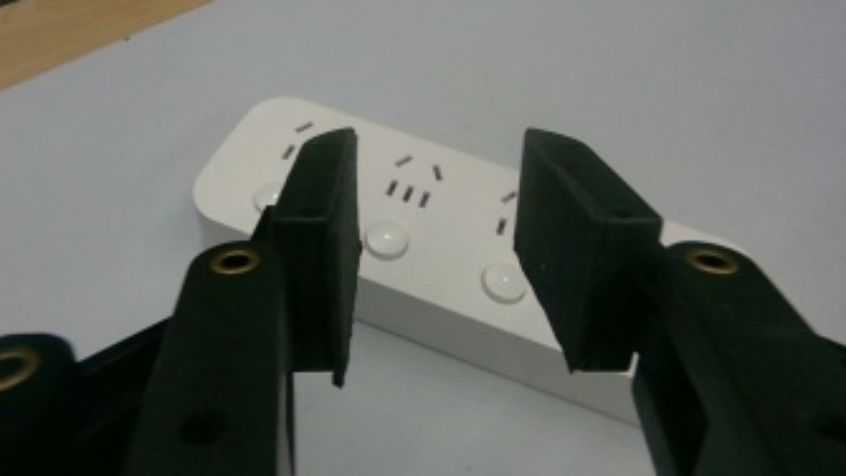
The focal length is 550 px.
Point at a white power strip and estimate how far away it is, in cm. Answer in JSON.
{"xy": [447, 294], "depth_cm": 18.2}
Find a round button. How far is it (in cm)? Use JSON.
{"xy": [502, 277], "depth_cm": 18.6}
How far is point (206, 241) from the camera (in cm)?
20.5
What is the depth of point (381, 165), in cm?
21.2
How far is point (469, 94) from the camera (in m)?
0.286
